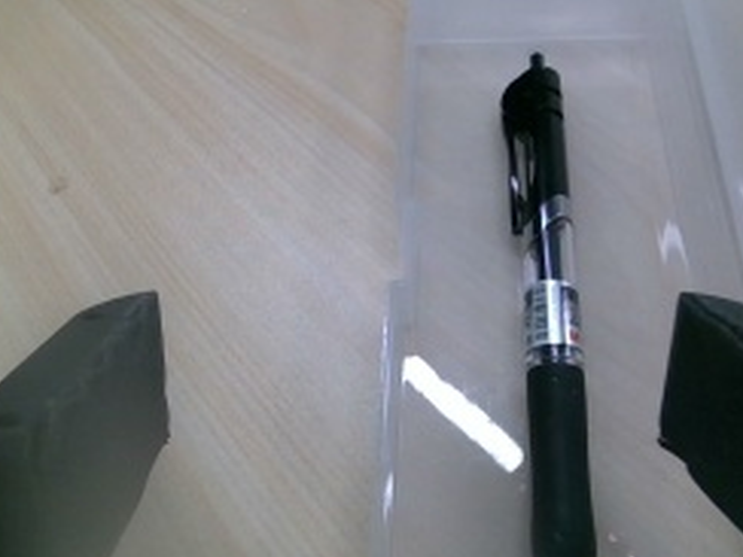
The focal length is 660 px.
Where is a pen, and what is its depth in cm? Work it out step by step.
Pixel: (564, 552)
Endpoints: (528, 353), (579, 349)
Apparent size = √((579 - 528)² + (353 - 349)²) = 51 px
Actual size ≈ 1.0 cm
Distance from the camera = focal length · actual size / apparent size = 660 · 1.0 / 51 = 12.9 cm
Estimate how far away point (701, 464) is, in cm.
8.6
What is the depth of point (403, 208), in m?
0.17
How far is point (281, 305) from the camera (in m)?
0.16
